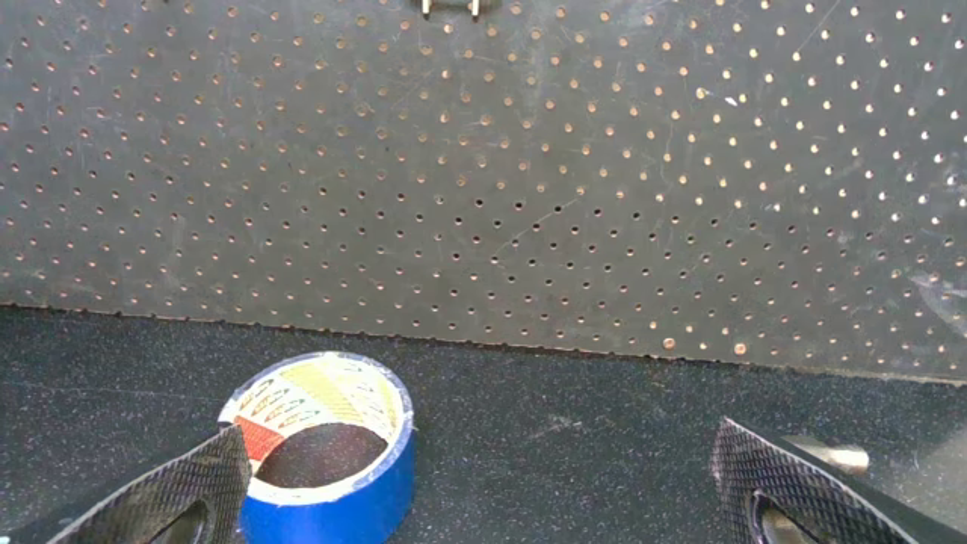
If the robot picked up the blue tape roll at column 351, row 511, it would carry it to the perforated pegboard at column 620, row 176 by moving it to the right in the frame.
The vertical direction in the image that takes the gripper away from the blue tape roll at column 351, row 511 is up.
the blue tape roll at column 351, row 511 is the destination; in depth from the camera, the perforated pegboard at column 620, row 176 goes closer
